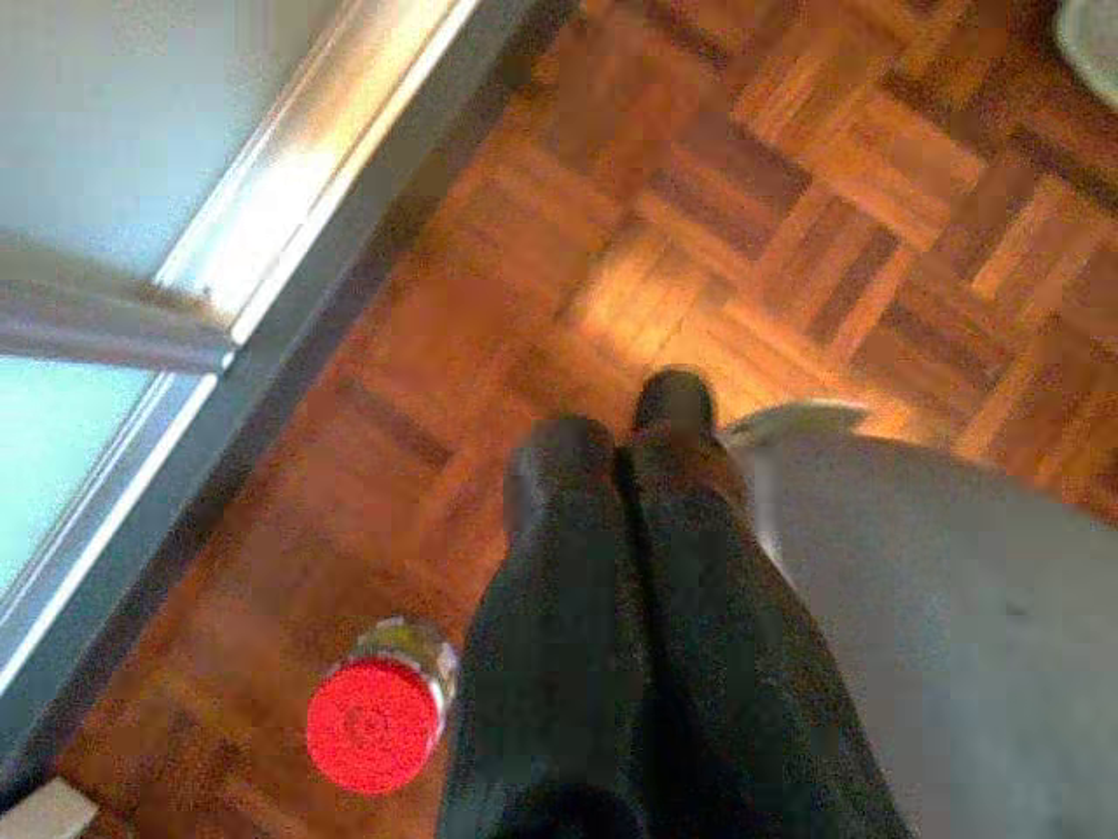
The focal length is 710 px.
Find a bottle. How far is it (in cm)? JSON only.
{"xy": [372, 715], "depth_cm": 48.8}
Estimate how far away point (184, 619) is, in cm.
62.9
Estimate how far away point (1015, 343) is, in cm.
61.7
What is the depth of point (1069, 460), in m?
0.619
